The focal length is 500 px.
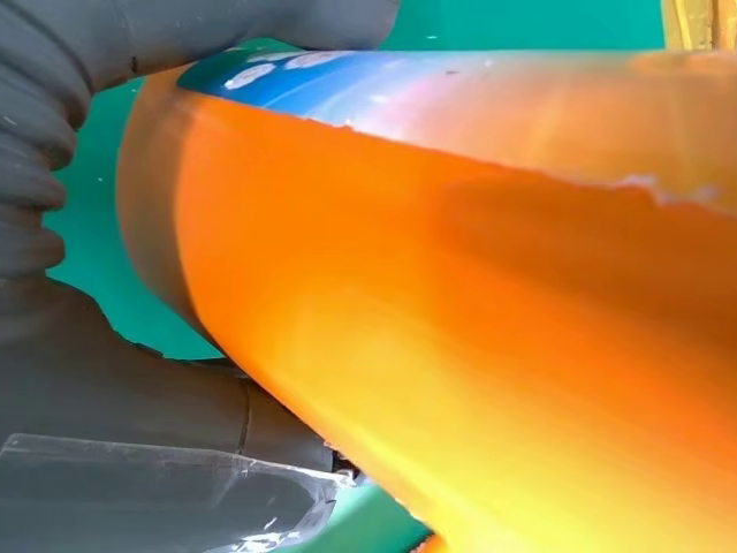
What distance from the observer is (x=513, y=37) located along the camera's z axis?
21.8 centimetres

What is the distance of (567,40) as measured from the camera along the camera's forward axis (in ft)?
0.75

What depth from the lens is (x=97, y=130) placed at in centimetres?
17.4

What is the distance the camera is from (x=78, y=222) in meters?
0.18
